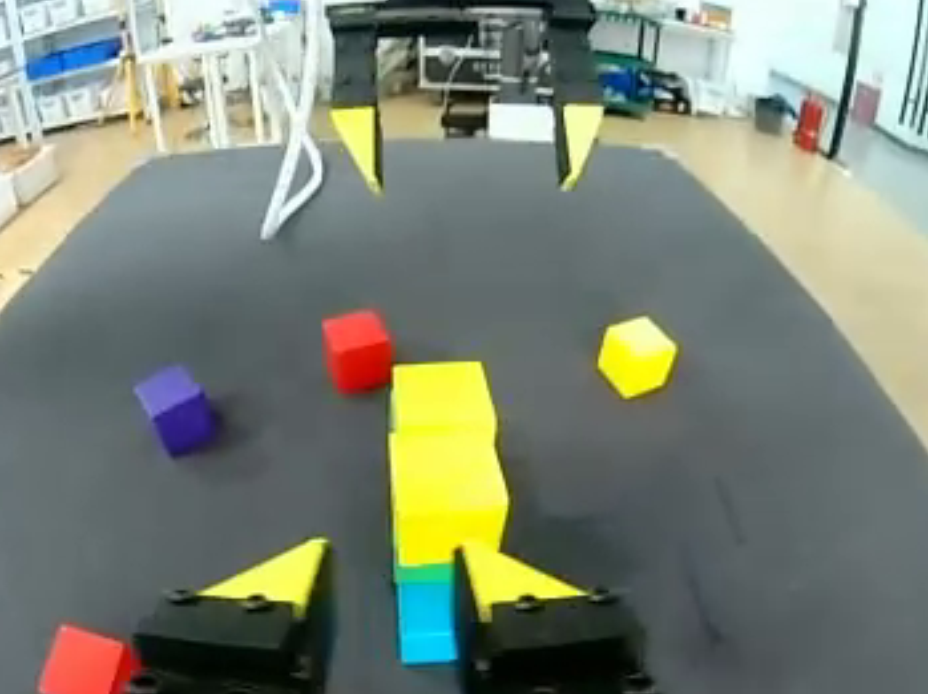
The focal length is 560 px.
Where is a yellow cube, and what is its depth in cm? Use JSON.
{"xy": [636, 360], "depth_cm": 28.9}
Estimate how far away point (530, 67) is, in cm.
237.0
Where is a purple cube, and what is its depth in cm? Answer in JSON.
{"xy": [179, 413], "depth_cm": 26.1}
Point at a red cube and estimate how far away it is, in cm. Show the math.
Pixel: (357, 341)
Opposite edges: (352, 316), (366, 389)
Apparent size = sqrt((366 - 352)^2 + (389 - 316)^2) = 74 px
Actual size ≈ 4.1 cm
Depth = focal length * actual size / apparent size = 560 * 4.1 / 74 = 31.0 cm
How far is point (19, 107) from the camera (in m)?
3.169
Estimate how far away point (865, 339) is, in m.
1.560
